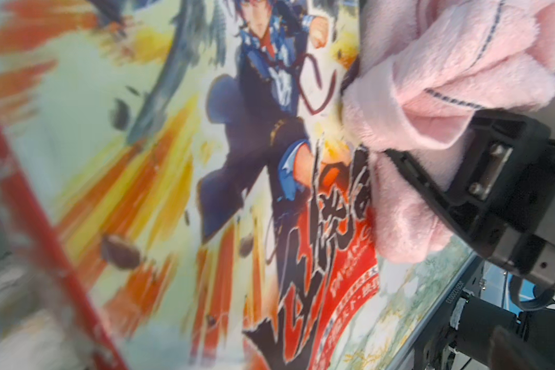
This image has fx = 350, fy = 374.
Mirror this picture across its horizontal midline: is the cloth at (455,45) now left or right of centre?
Right.
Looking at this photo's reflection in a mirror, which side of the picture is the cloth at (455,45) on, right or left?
Left.
